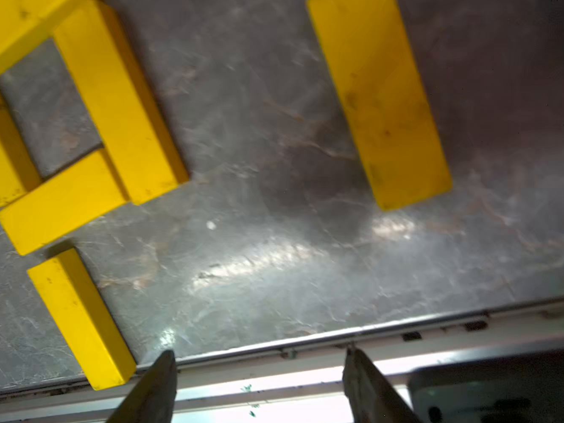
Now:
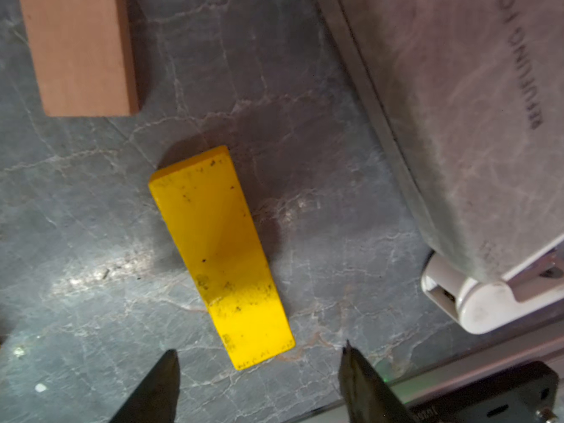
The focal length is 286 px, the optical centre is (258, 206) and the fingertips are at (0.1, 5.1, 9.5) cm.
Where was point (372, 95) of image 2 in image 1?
out of view
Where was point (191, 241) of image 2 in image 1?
[343, 55]
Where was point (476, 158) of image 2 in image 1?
out of view
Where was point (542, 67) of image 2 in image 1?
out of view
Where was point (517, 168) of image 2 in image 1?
out of view
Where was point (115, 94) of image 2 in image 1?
out of view
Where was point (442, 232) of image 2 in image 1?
out of view
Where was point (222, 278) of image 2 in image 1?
[372, 96]
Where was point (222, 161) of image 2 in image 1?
out of view
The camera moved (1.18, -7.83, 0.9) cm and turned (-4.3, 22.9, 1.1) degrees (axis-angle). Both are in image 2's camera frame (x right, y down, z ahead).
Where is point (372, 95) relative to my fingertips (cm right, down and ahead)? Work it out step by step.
In image 1: out of view, so can't triangulate
Estimated depth ≈ 10.2 cm
Right of the camera ≈ 4.1 cm
Down from the camera ≈ -3.7 cm
From the fingertips = (right, down, depth) - fingertips = (4.1, -3.7, 10.2) - (0.1, 5.1, 9.5) = (4.0, -8.8, 0.7) cm
Between the fingers? no
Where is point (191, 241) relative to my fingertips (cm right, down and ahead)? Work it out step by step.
In image 1: (343, 55)
Lens distortion: small
With the camera's turn undone = (343, 55) rotated by (4.3, -22.9, -1.1) degrees = (224, 32)
Parallax in y = 32 - 241 = -209 px
Pixels from centre = 32 - 206 = -174 px
Depth = (focal length * move down - pixels from centre * move ahead) / parallax = (286 * (-7.83) - (-174) * 0.9) / (-209) = (-2239.38 - (-156.6)) / (-209) = -2082.78 / (-209) = 10.0 cm
Right of the camera = (x - centre x) * depth / focal length = (191 - 258) * 10.0 / 286 = -2.3 cm
Down from the camera = (y - centre y) * depth / focal length = (241 - 206) * 10.0 / 286 = 1.2 cm
From the fingertips = (right, down, depth) - fingertips = (-2.3, 1.2, 10.0) - (0.1, 5.1, 9.5) = (-2.4, -3.9, 0.5) cm
Between the fingers? no
